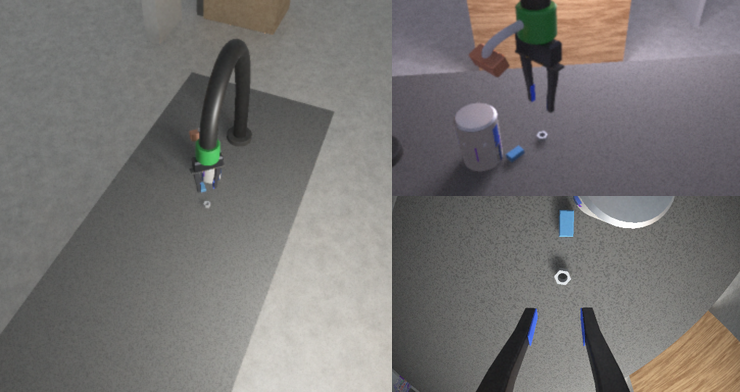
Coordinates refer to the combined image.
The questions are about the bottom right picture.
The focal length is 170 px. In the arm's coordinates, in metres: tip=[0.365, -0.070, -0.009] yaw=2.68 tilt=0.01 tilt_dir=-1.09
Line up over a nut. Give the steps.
Nut: pixel (560, 280)
Spot straight below the gripper: (562, 275)
Error right in the picture ≈ -0.002 m
Error up in the picture ≈ -0.004 m
Picture right, in the arm's axes = (cos(yaw), sin(yaw)) = (cos(2.68), sin(2.68)) = (-0.895, 0.445)
Picture up, in the arm's axes = (-sin(yaw), cos(yaw)) = (-0.445, -0.895)
Move = error right × picture right + error up × picture up = -0.002 × (-0.895, 0.445) + (-0.004) × (-0.445, -0.895) = (0.004, 0.003) m
Goal = tip + move = (0.365, -0.070) + (0.004, 0.003) = (0.369, -0.067) m
Length of the move = √(0.004² + 0.003²) = 0.005 m
Lined up to begin with (within 0.02 m)? 0.005 < 0.02, so yes
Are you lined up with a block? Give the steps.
Block: pixel (566, 223)
Spot straight below the gripper: (562, 275)
Error right in the picture ≈ 0.007 m
Error up in the picture ≈ 0.071 m
Picture right, in the arm's axes = (cos(yaw), sin(yaw)) = (cos(2.68), sin(2.68)) = (-0.895, 0.445)
Picture up, in the arm's axes = (-sin(yaw), cos(yaw)) = (-0.445, -0.895)
Move = error right × picture right + error up × picture up = 0.007 × (-0.895, 0.445) + 0.071 × (-0.445, -0.895) = (-0.038, -0.060) m
Goal = tip + move = (0.365, -0.070) + (-0.038, -0.060) = (0.327, -0.130) m
Length of the move = √((-0.038)² + (-0.060)²) = 0.071 m
Lined up (within 0.02 m)? 0.071 ≥ 0.02, so no
